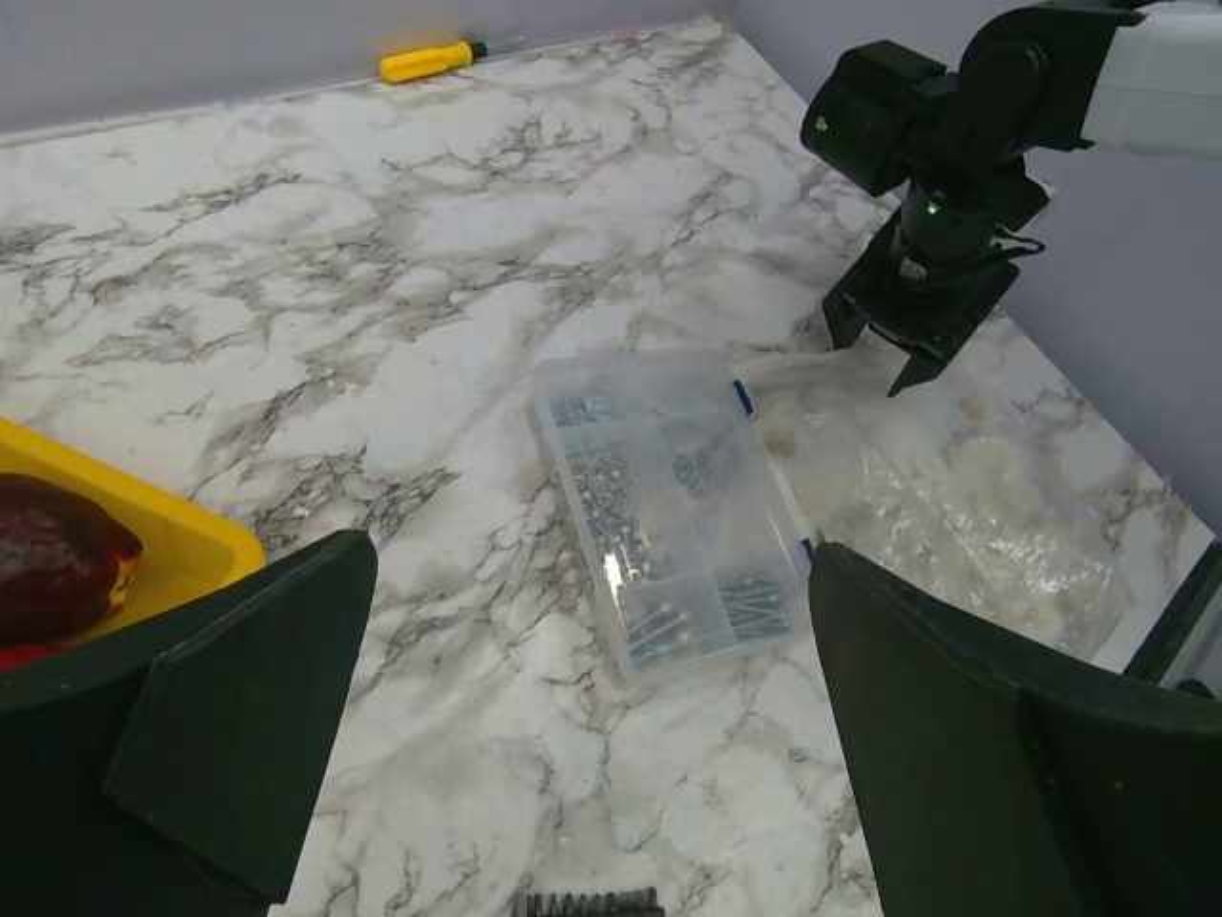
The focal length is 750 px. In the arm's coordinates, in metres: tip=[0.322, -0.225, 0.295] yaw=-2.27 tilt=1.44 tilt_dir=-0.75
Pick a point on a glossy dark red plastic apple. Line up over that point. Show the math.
Glossy dark red plastic apple: at (69, 558)
Where the gripper would land: (429, 781)
Gap right in the image ≈ -0.163 m
Gap up in the image ≈ 0.068 m
Image right, in the arm's axes = (cos(yaw), sin(yaw)) = (cos(-2.27), sin(-2.27)) = (-0.644, -0.765)
Image up, in the arm's axes = (-sin(yaw), cos(yaw)) = (0.765, -0.644)
Move = gap right × image right + gap up × image up = -0.163 × (-0.644, -0.765) + 0.068 × (0.765, -0.644) = (0.157, 0.081) m
New position = tip + move = (0.322, -0.225) + (0.157, 0.081) = (0.479, -0.144) m
Distance to move = √(0.157² + 0.081²) = 0.177 m
Already lined up (within 0.02 m)? 0.177 ≥ 0.02, so no
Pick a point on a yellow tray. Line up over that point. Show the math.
Yellow tray: at (197, 553)
Where the gripper would land: (429, 781)
Gap right in the image ≈ -0.122 m
Gap up in the image ≈ 0.087 m
Image right, in the arm's axes = (cos(yaw), sin(yaw)) = (cos(-2.27), sin(-2.27)) = (-0.644, -0.765)
Image up, in the arm's axes = (-sin(yaw), cos(yaw)) = (0.765, -0.644)
Move = gap right × image right + gap up × image up = -0.122 × (-0.644, -0.765) + 0.087 × (0.765, -0.644) = (0.145, 0.037) m
New position = tip + move = (0.322, -0.225) + (0.145, 0.037) = (0.467, -0.188) m
Distance to move = √(0.145² + 0.037²) = 0.150 m
Already lined up (within 0.02 m)? 0.150 ≥ 0.02, so no
